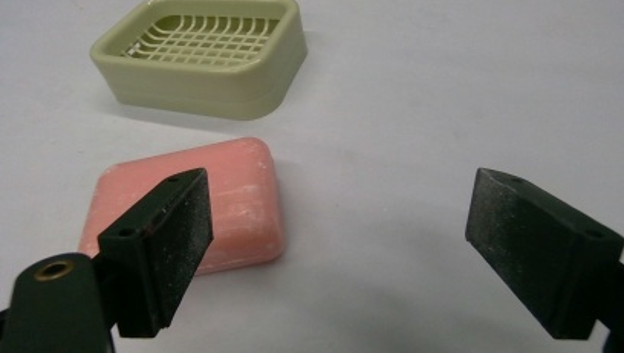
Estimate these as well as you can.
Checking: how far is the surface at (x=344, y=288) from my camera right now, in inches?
5.2 in.
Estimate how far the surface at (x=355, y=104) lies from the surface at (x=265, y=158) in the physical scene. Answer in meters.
0.076 m.
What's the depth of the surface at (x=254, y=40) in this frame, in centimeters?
22.0 cm.
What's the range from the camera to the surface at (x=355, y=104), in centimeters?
19.2 cm.
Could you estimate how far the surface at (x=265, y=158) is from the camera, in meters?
0.142 m.
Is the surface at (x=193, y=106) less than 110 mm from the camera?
No.
